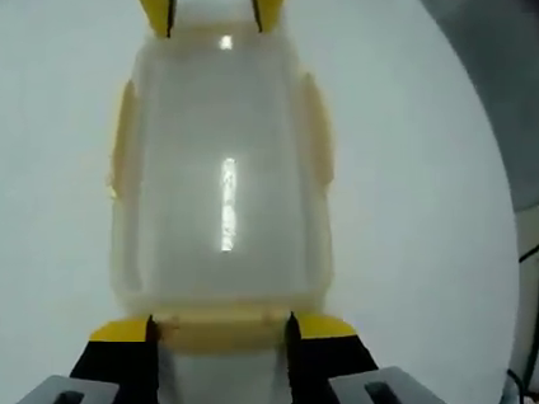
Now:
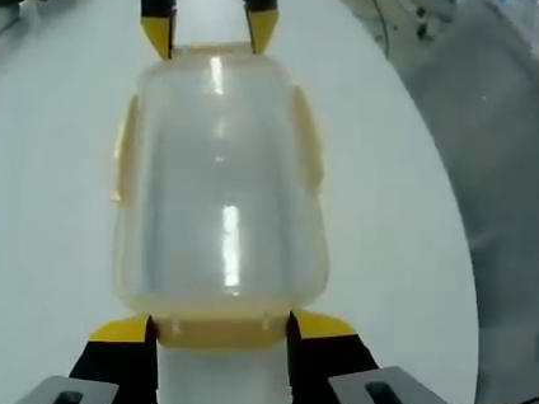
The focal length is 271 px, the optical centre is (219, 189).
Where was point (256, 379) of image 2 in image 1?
[248, 40]
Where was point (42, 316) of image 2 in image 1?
[58, 37]
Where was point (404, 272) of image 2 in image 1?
[380, 16]
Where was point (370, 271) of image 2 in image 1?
[346, 4]
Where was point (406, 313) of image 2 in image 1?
[390, 39]
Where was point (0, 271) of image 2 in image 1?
[28, 30]
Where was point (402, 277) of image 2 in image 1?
[378, 18]
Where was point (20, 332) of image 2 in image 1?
[30, 57]
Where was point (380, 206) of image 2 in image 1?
out of view
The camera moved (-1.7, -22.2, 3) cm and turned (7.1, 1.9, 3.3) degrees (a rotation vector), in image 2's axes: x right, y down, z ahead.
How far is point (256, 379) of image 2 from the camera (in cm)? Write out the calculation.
Match in image 1: (248, 40)
Lens distortion: too large to triangulate
Depth: about 15.8 cm
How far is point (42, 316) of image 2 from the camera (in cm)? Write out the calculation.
Match in image 1: (58, 37)
Lens distortion: too large to triangulate
Depth: about 17.7 cm
